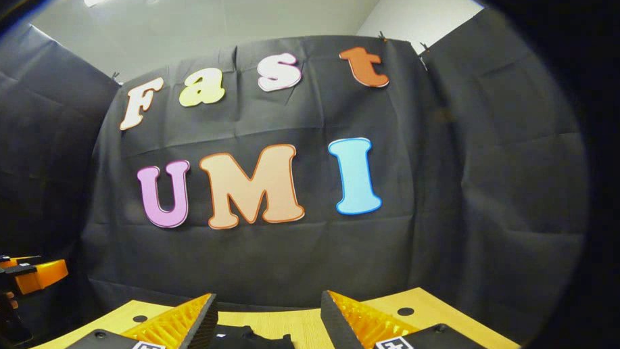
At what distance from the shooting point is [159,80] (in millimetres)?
884

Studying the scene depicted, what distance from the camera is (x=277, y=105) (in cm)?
84.1

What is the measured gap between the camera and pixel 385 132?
813 mm

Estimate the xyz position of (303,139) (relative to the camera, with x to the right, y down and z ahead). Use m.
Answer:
(-0.020, -0.145, 0.802)

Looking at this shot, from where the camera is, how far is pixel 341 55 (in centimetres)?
90.0

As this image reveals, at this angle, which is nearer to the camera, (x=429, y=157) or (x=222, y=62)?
(x=429, y=157)

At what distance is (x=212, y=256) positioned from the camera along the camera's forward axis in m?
0.709

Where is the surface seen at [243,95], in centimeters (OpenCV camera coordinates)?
(-25.8, -39.0, 86.3)

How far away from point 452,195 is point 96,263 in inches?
67.70

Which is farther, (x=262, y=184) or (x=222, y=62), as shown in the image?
(x=222, y=62)

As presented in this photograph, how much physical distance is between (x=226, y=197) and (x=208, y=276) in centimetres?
35.6

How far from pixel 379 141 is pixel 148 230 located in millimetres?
1009

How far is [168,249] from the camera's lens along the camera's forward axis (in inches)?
27.75

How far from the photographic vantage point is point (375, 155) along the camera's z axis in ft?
2.597

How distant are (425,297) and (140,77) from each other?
176.9 cm

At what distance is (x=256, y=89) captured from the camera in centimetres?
86.7

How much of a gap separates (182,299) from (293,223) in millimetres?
596

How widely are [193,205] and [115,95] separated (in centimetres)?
96.7

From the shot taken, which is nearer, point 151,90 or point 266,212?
point 266,212

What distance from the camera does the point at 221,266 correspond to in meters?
0.703

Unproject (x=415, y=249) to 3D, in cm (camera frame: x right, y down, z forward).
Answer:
(40.6, 28.5, 71.6)
